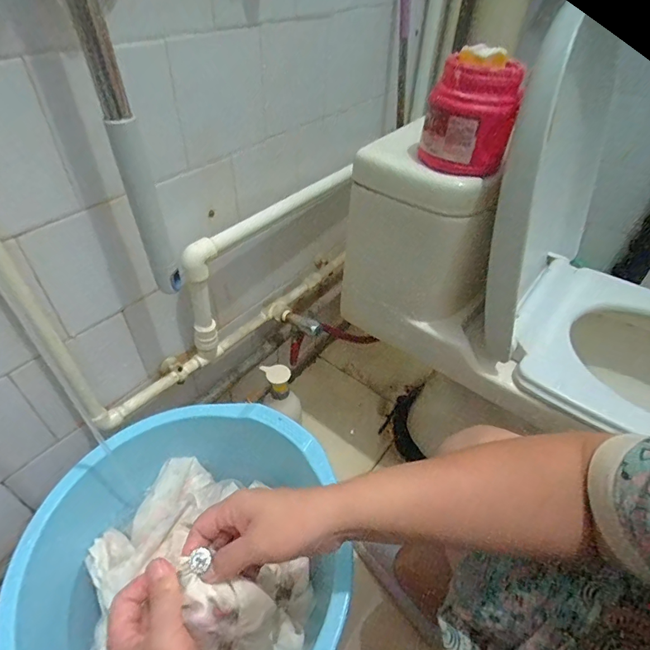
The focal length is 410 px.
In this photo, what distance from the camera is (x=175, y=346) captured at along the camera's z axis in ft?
2.323

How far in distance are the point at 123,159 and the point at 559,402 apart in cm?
59.4

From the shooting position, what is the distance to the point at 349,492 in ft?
1.047

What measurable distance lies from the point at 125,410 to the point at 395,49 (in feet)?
2.622

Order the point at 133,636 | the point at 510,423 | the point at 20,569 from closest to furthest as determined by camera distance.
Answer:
the point at 133,636 → the point at 20,569 → the point at 510,423

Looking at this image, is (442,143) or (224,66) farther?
(224,66)

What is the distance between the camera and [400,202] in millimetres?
530

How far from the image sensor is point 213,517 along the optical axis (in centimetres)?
32.7

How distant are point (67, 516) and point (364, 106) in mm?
900

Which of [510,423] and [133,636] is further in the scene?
[510,423]

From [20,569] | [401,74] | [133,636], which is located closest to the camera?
[133,636]

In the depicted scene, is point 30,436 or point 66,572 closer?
point 66,572

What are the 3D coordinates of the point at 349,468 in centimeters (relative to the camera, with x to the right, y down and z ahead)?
(5.8, 33.7, 96.5)

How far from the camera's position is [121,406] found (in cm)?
62.2

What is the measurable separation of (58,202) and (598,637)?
2.099 ft

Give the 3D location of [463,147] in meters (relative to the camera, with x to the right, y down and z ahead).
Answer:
(0.157, -0.201, 0.468)

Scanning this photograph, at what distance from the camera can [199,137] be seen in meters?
0.543

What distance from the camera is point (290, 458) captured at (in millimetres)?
546

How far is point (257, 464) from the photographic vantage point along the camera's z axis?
57.9 centimetres

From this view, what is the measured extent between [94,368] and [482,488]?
52.5cm

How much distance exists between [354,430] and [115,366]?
567mm

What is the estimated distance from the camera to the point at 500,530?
0.303 meters

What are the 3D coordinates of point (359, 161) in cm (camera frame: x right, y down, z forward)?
(4.6, -21.6, 54.3)
